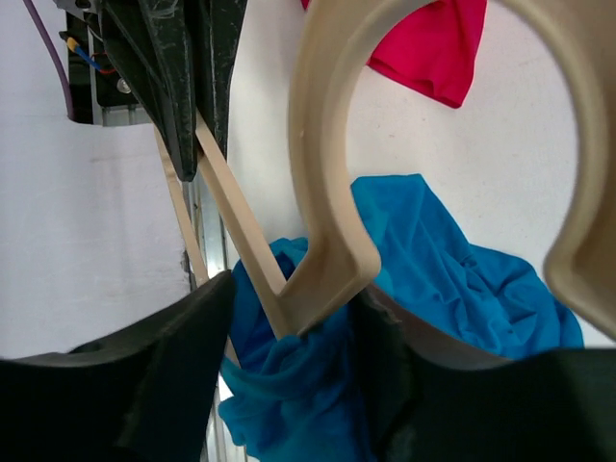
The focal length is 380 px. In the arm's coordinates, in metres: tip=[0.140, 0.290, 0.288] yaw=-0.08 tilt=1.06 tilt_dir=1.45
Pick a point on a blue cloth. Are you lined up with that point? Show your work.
Blue cloth: pixel (294, 409)
Going straight down, the gripper lands at: (292, 278)
Gap right in the picture ≈ 0.000 m
Gap up in the picture ≈ -0.043 m
Picture right, in the arm's axes = (cos(yaw), sin(yaw)) = (cos(-0.08), sin(-0.08)) = (0.997, -0.080)
Picture up, in the arm's axes = (-sin(yaw), cos(yaw)) = (0.080, 0.997)
Move = gap right × picture right + gap up × picture up = 0.000 × (0.997, -0.080) + (-0.043) × (0.080, 0.997) = (-0.003, -0.043) m
New position = tip + move = (0.140, 0.290) + (-0.003, -0.043) = (0.137, 0.247) m
Length of the move = √((-0.003)² + (-0.043)²) = 0.043 m
Lined up (within 0.02 m)? 0.043 ≥ 0.02, so no
